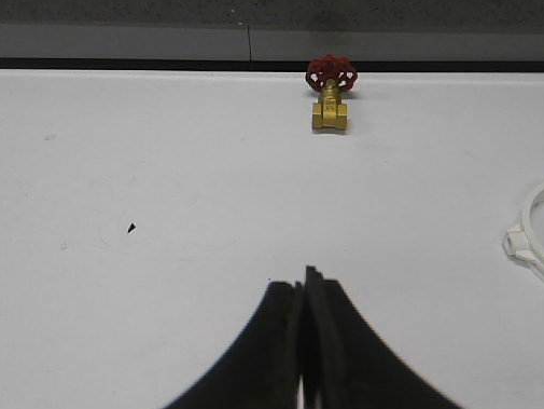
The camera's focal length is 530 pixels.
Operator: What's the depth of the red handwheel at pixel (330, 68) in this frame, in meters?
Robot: It's about 0.515 m away.
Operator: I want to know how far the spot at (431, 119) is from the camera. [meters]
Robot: Estimated at 0.514 m.
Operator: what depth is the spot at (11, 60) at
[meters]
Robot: It's 0.595 m away.
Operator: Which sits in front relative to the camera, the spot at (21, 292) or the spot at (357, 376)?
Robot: The spot at (357, 376) is the nearer one.
